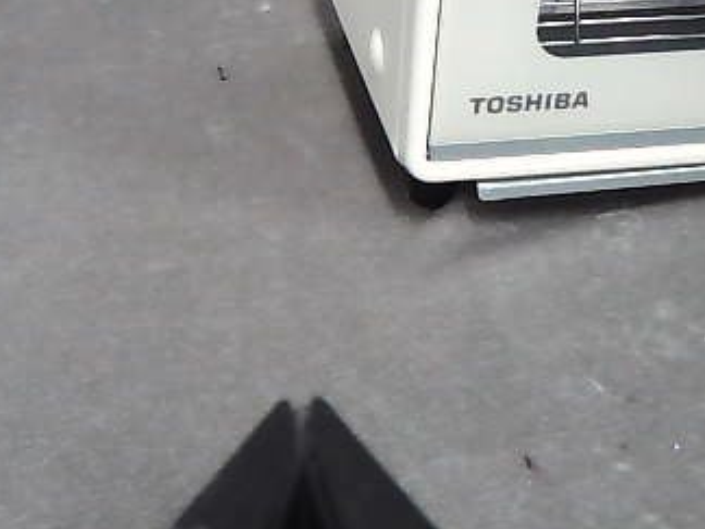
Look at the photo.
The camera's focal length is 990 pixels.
the point at x=7, y=490 depth from viewpoint (centimetres)	26.8
the point at x=688, y=347 z-depth (centimetres)	32.3
farther of the point at x=384, y=318 and the point at x=297, y=129	point at x=297, y=129
the point at x=353, y=279 depth (centimetres)	34.4
the point at x=392, y=194 vs the point at x=331, y=99 closest	point at x=392, y=194
